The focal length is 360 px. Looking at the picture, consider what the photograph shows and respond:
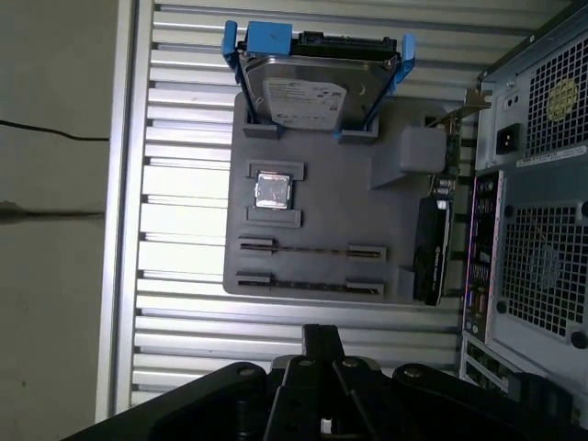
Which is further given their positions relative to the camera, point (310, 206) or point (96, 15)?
point (96, 15)

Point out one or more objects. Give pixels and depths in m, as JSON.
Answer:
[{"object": "ram", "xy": [311, 284], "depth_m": 0.368}]

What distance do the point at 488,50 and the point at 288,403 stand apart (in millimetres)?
418

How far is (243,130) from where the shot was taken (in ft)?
1.115

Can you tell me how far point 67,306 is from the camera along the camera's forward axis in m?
1.160

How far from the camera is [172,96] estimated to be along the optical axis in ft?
1.226

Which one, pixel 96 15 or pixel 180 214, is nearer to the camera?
pixel 180 214

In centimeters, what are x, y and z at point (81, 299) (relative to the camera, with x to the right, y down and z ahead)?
(-68.6, 24.0, 115.9)

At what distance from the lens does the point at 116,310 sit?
378 millimetres

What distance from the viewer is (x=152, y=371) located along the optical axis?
37.8cm

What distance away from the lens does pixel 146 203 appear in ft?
1.231

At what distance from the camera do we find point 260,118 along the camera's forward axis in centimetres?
33.5

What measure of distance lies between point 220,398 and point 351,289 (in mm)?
274

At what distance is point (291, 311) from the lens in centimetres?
37.6

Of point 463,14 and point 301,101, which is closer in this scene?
point 301,101

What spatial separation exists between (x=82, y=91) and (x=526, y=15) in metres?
1.237

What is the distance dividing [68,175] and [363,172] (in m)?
1.137

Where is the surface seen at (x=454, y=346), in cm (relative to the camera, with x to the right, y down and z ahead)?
(16.7, 12.8, 37.7)
